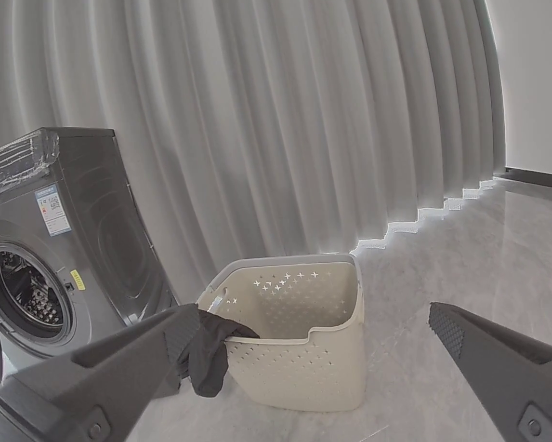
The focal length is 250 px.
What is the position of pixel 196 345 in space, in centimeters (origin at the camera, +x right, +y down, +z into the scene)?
(-15.9, 24.6, 47.3)

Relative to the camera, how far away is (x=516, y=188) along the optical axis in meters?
1.248

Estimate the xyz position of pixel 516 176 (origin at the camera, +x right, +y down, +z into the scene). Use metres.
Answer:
(1.805, -0.273, 1.347)

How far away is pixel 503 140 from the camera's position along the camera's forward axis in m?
1.298

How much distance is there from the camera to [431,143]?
3.749 feet

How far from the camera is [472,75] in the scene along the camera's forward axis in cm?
105.3

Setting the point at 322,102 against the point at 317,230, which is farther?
the point at 317,230

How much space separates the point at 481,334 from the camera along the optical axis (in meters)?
0.065

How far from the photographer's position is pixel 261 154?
1.009 meters

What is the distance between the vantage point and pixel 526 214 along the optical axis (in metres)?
0.974

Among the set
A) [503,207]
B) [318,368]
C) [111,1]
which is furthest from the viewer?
[503,207]

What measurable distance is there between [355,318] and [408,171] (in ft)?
3.323

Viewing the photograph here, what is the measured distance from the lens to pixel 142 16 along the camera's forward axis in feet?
2.295

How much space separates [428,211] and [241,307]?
1.234m

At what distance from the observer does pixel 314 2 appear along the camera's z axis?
799 millimetres

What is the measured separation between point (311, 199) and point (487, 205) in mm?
1141

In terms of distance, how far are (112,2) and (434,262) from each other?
5.635 ft

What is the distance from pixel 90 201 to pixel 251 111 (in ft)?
2.151

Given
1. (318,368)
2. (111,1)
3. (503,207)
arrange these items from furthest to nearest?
(503,207) > (111,1) > (318,368)

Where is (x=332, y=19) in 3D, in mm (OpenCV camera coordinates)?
(224, -875, 850)

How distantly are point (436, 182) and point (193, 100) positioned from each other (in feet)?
4.310

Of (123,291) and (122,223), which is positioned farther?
(122,223)
